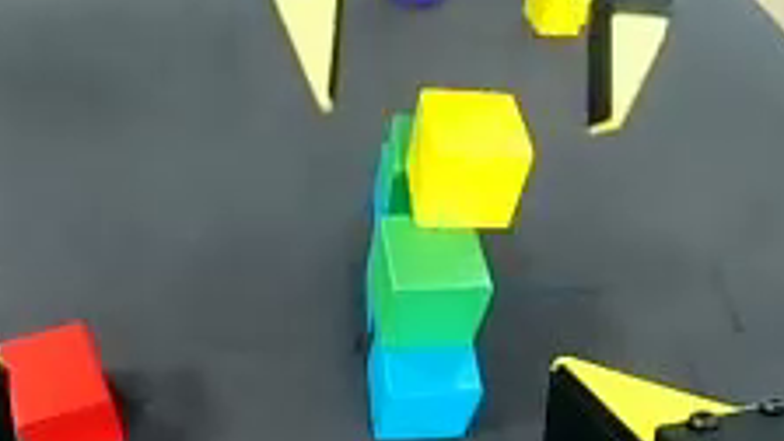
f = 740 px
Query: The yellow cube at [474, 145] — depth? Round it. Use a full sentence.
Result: The distance from the camera to the yellow cube at [474, 145] is 0.20 metres.
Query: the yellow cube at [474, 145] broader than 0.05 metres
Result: No
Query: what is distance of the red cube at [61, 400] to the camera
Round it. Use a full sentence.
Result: The camera's distance to the red cube at [61, 400] comes out to 0.19 metres.
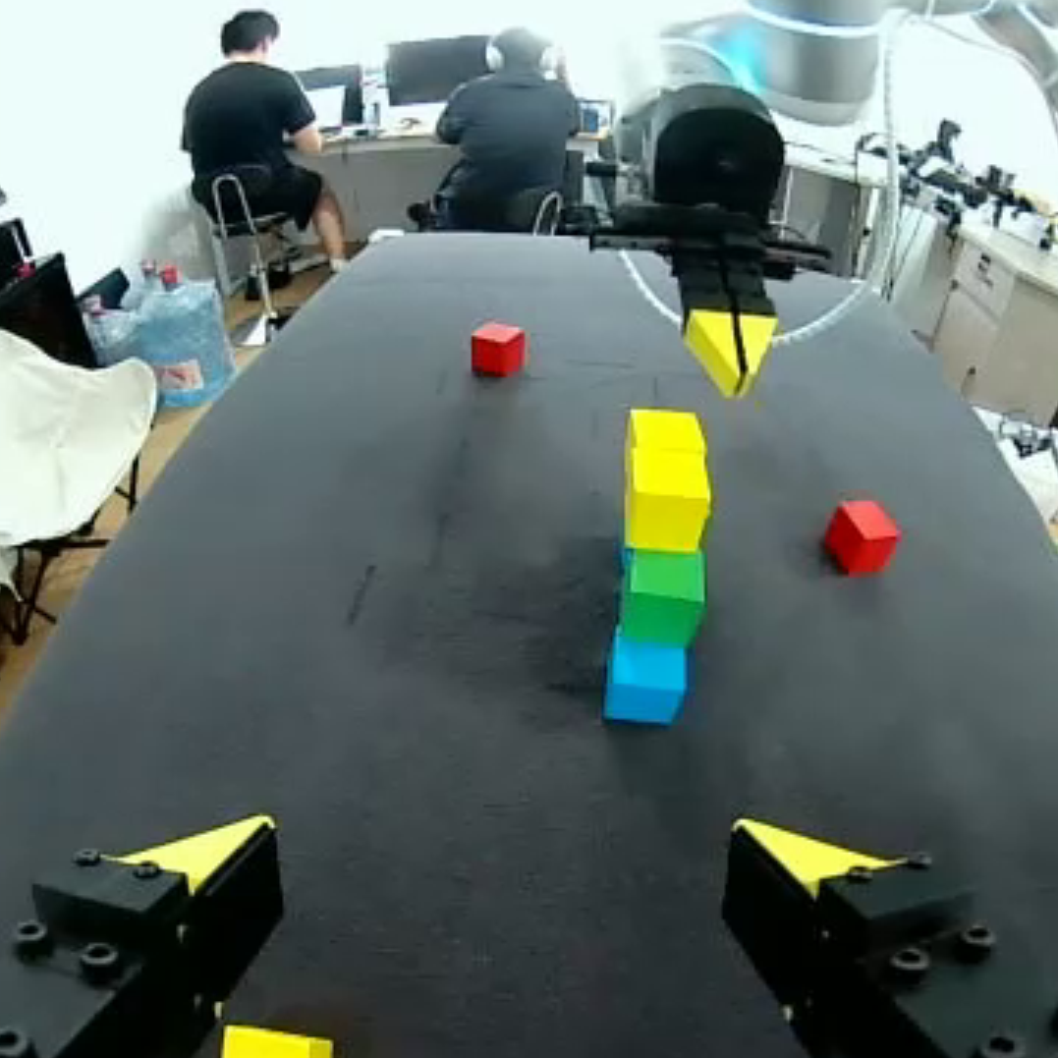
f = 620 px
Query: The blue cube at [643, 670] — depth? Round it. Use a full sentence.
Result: The distance from the camera to the blue cube at [643, 670] is 0.25 metres.
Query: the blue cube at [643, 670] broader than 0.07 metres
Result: No
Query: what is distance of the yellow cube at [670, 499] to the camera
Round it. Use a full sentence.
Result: The camera's distance to the yellow cube at [670, 499] comes out to 0.23 metres.
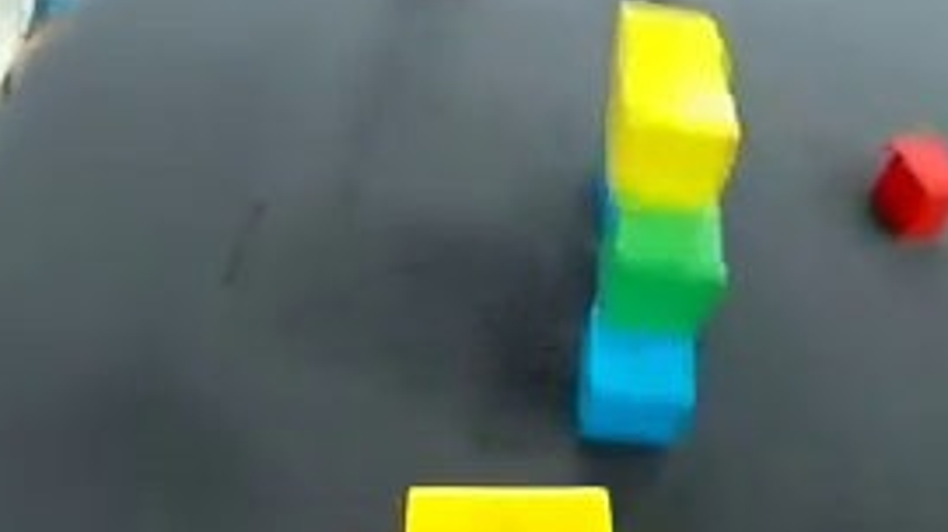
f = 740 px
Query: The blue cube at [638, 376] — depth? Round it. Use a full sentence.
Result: The distance from the camera to the blue cube at [638, 376] is 0.21 metres.
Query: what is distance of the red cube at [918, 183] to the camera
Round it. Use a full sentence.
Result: The camera's distance to the red cube at [918, 183] comes out to 0.28 metres.
